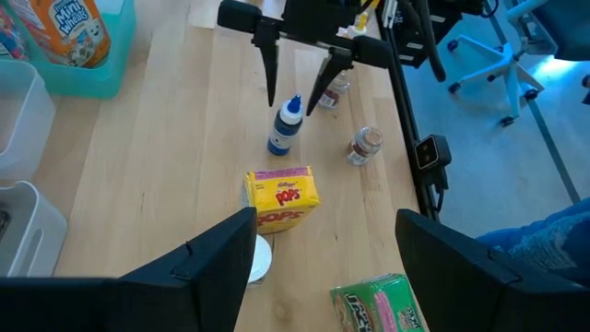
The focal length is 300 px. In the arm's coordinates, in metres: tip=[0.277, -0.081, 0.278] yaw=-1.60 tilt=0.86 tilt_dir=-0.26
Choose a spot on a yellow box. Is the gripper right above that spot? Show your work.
Yellow box: pixel (279, 190)
Going straight down, the gripper lands at: (245, 293)
Offset right in the picture ≈ 0.013 m
Offset up in the picture ≈ 0.080 m
Picture right, in the arm's axes = (cos(yaw), sin(yaw)) = (cos(-1.60), sin(-1.60)) = (-0.029, -1.000)
Picture up, in the arm's axes = (-sin(yaw), cos(yaw)) = (1.000, -0.029)
Move = offset right × picture right + offset up × picture up = 0.013 × (-0.029, -1.000) + 0.080 × (1.000, -0.029) = (0.080, -0.015) m
Goal = tip + move = (0.277, -0.081) + (0.080, -0.015) = (0.357, -0.096) m
Length of the move = √(0.080² + (-0.015)²) = 0.081 m
Lined up (within 0.02 m)? 0.081 ≥ 0.02, so no
